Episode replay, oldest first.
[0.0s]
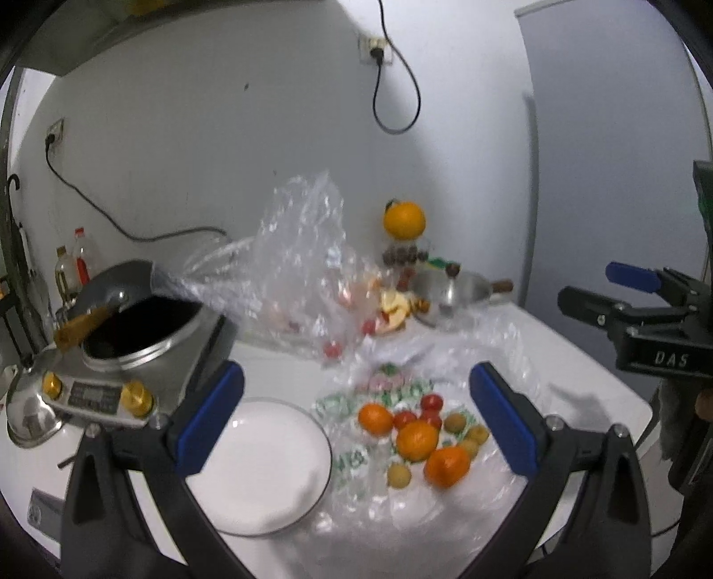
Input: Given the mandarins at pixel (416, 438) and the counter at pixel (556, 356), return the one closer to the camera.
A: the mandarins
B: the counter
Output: A: the mandarins
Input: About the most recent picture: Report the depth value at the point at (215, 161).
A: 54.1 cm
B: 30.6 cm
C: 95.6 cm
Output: A: 54.1 cm
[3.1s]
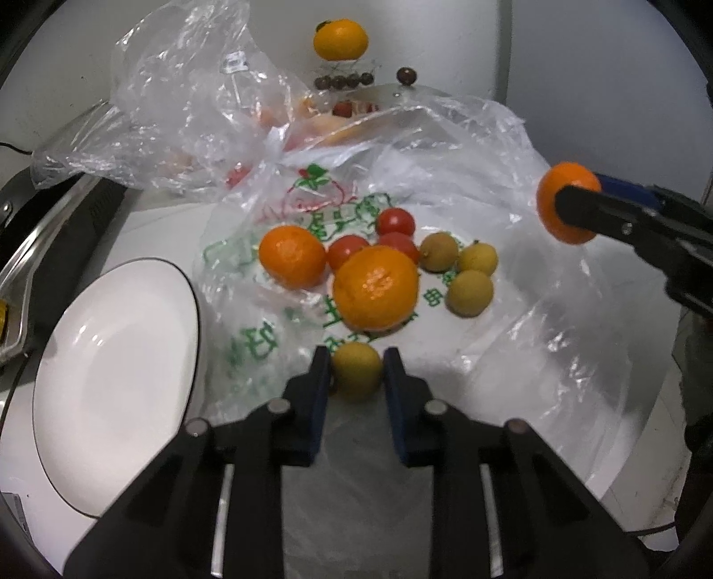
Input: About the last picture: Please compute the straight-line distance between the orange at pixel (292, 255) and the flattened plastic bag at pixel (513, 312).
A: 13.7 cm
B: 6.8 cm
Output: A: 13.7 cm
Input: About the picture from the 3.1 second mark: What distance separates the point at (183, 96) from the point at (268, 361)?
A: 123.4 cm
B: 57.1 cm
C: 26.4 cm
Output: C: 26.4 cm
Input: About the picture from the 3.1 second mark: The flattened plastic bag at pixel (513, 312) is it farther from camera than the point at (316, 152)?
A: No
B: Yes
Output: A: No
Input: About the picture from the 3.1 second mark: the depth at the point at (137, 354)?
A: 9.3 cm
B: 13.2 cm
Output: B: 13.2 cm
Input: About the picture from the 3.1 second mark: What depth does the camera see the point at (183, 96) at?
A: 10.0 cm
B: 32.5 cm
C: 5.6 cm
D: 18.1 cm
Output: D: 18.1 cm
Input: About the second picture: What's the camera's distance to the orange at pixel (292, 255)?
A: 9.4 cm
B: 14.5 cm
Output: B: 14.5 cm
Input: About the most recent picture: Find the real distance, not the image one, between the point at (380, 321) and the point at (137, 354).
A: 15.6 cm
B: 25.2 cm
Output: A: 15.6 cm
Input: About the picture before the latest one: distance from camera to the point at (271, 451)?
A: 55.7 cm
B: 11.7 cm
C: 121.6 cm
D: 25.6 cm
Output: D: 25.6 cm
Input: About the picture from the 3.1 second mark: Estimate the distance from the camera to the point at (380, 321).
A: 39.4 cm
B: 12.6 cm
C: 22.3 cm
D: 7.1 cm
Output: B: 12.6 cm
